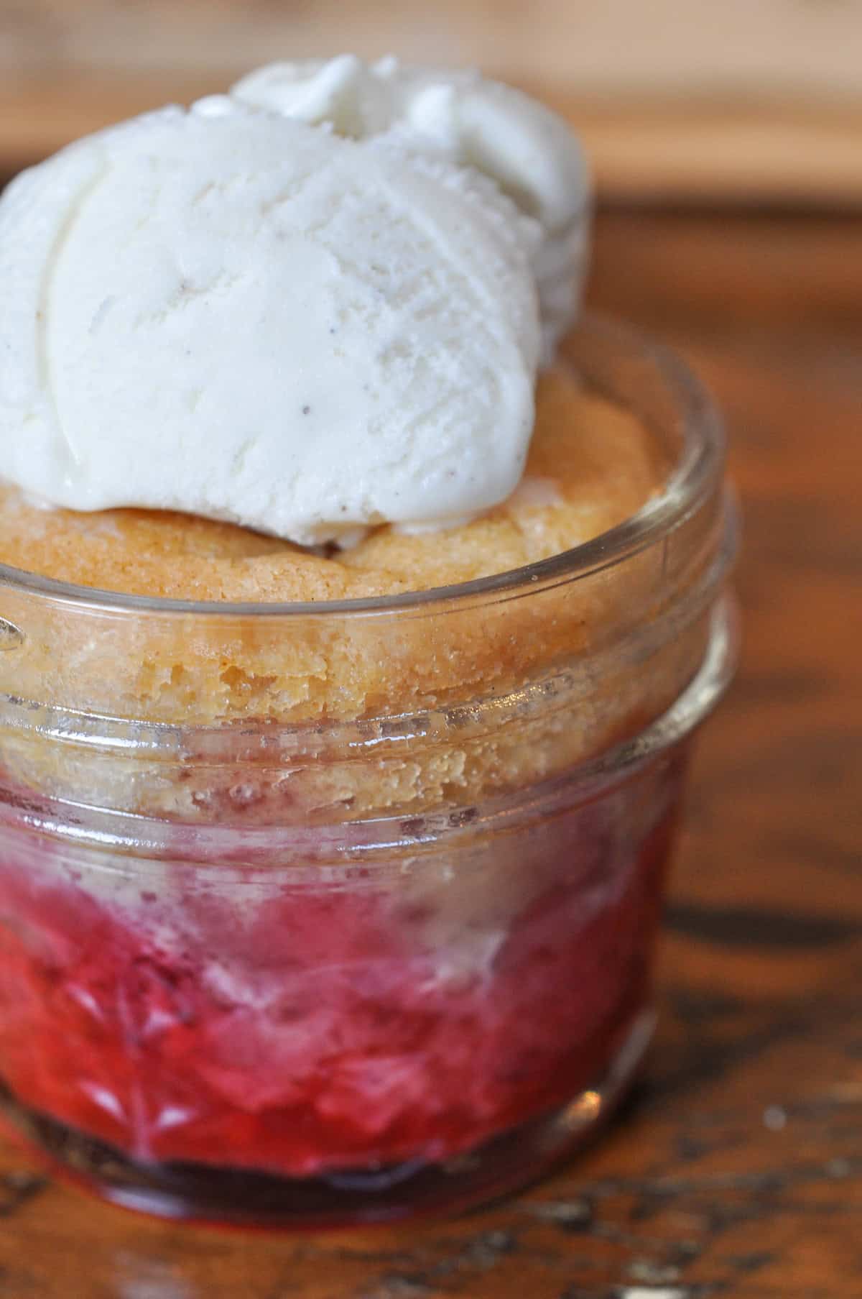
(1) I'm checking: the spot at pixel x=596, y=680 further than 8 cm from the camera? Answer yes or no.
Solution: yes
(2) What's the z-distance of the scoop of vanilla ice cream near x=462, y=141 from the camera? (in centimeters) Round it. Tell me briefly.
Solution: I'd estimate 19 cm.
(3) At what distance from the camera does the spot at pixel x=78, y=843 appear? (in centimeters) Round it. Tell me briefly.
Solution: Approximately 18 cm.
